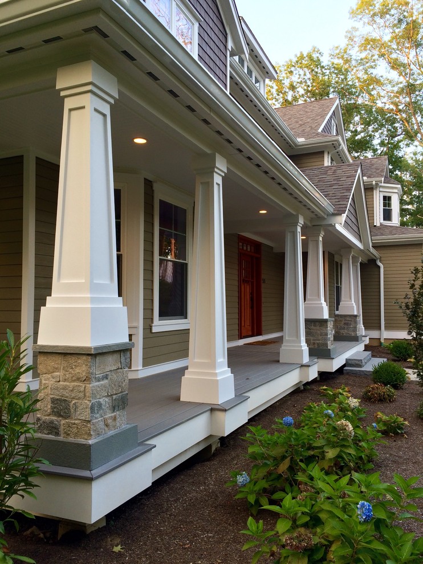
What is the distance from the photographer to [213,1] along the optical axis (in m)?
6.66

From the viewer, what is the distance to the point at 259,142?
4.95m

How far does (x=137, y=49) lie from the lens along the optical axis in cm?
294

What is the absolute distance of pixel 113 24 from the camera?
8.91ft

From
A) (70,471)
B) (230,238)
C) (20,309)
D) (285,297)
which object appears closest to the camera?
(70,471)

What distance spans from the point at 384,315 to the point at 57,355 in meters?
15.8

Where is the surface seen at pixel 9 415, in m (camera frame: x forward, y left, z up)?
(2.51, 1.11, -0.74)

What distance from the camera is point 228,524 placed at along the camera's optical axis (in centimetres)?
313

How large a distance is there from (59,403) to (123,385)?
0.43 meters

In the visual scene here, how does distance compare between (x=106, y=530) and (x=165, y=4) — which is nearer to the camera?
(x=106, y=530)

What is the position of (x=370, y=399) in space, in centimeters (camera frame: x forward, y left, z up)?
(712, -248, -183)

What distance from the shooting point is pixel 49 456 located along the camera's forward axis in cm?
274

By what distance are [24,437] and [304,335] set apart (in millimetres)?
5389

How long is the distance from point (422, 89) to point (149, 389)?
2465 centimetres

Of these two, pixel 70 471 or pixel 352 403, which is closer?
pixel 70 471

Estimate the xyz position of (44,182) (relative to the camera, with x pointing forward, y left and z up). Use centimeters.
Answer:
(489, 179, 107)

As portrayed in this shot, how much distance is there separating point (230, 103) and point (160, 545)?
356 cm

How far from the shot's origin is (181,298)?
6844mm

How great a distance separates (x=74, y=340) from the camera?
2.77 m

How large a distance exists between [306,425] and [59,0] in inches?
144

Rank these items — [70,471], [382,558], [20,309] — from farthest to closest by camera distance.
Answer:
[20,309] > [70,471] > [382,558]

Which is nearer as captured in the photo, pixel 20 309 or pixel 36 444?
pixel 36 444

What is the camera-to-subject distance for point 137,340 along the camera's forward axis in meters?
5.73
